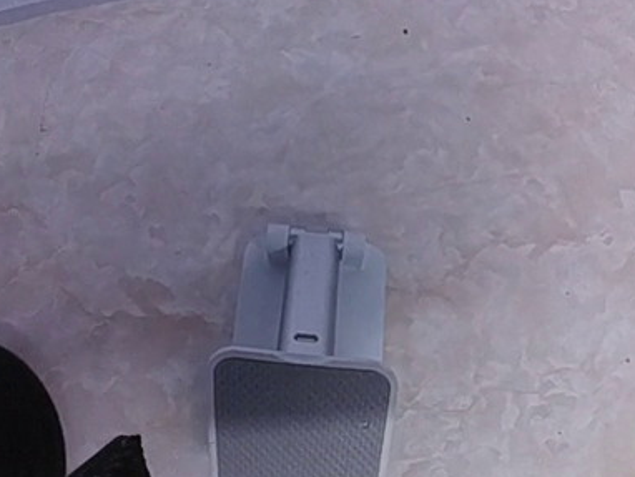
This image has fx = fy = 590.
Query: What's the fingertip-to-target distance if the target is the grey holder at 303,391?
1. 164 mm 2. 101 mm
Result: 2
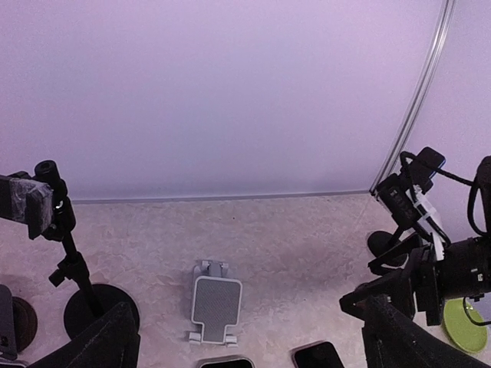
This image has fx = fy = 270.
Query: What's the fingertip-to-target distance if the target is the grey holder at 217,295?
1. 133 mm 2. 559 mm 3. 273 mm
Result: 3
